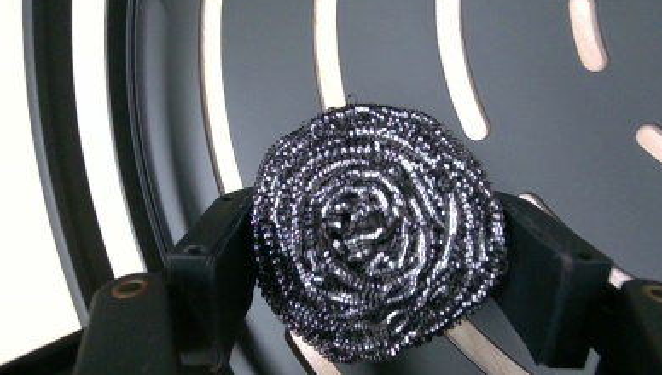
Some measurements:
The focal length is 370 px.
Question: From the camera, how far is the steel wool scourer near x=377, y=232, in millimeters? Digits only.
Answer: 63

Question: Out of the point at x=219, y=60 and the point at x=313, y=276, which is closer in?
Answer: point at x=313, y=276

Question: Estimate the camera's range to the point at x=435, y=215. In millimeters, please. Digits only.
Answer: 64

Question: Does the camera see the point at x=611, y=4 at a greater distance than the point at x=589, y=268? Reply YES or NO.
Answer: YES

Question: Need depth of the point at x=273, y=116 from the camera. In millimeters, please. Digits only.
Answer: 123

